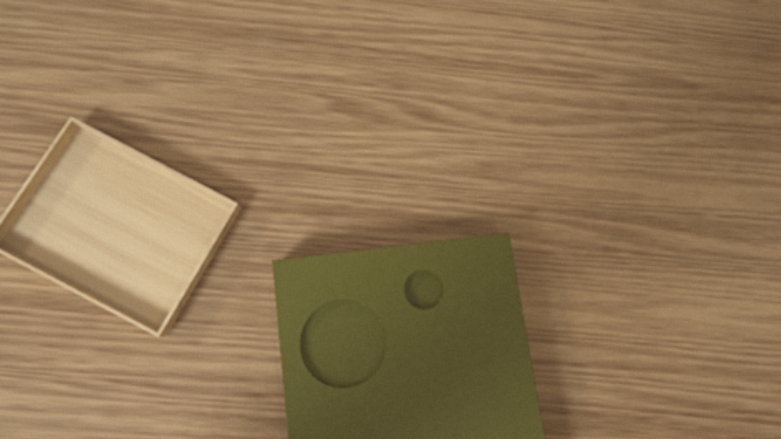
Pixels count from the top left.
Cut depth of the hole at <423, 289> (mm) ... 5
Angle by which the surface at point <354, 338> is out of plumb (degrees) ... 90
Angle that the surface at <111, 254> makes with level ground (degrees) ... 0
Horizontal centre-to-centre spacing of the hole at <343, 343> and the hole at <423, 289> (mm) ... 59
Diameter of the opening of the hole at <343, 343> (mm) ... 52
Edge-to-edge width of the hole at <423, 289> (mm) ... 25
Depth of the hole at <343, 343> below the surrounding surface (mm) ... 4
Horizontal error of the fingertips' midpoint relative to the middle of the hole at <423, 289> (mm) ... 70
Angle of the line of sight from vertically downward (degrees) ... 12
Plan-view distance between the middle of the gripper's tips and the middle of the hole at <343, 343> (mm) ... 36
